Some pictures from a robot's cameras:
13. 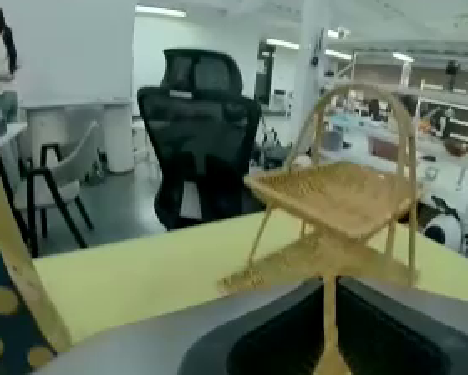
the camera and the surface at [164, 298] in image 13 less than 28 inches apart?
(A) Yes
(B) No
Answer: (A) Yes
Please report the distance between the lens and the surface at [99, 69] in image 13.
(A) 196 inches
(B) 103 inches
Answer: (B) 103 inches
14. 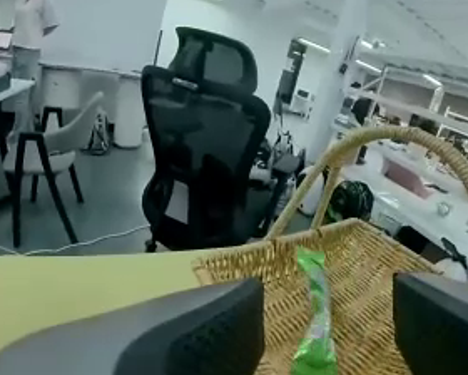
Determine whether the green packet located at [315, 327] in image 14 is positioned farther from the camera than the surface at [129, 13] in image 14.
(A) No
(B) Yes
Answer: (A) No
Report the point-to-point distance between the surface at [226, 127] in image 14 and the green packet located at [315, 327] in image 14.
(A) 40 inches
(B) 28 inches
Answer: (B) 28 inches
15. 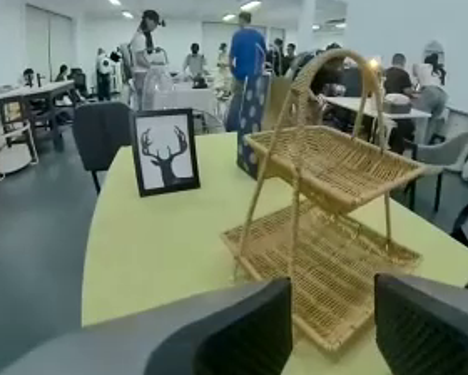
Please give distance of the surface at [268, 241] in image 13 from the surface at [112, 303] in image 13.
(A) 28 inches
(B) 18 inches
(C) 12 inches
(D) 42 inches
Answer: (C) 12 inches
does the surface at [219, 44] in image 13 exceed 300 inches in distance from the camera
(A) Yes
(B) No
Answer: (B) No
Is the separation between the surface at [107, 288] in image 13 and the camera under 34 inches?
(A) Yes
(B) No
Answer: (A) Yes
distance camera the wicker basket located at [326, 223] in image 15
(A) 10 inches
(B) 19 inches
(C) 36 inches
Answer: (B) 19 inches
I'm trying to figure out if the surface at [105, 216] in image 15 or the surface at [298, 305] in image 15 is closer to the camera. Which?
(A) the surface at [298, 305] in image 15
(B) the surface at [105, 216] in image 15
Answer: (A) the surface at [298, 305] in image 15
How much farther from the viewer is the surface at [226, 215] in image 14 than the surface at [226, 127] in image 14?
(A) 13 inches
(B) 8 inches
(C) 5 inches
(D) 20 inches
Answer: (B) 8 inches
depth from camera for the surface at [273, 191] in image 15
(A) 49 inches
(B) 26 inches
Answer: (B) 26 inches
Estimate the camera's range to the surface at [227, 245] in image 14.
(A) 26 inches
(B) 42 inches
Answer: (B) 42 inches
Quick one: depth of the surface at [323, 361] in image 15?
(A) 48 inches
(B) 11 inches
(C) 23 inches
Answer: (B) 11 inches
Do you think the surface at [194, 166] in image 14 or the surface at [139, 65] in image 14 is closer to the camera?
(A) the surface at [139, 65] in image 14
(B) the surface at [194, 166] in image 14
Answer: (B) the surface at [194, 166] in image 14
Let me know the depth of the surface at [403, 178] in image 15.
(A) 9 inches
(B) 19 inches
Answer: (A) 9 inches
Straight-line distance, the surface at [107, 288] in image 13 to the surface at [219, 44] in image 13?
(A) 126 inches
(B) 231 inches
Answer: (B) 231 inches
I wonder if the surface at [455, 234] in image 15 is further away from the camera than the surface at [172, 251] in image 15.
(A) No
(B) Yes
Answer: (B) Yes
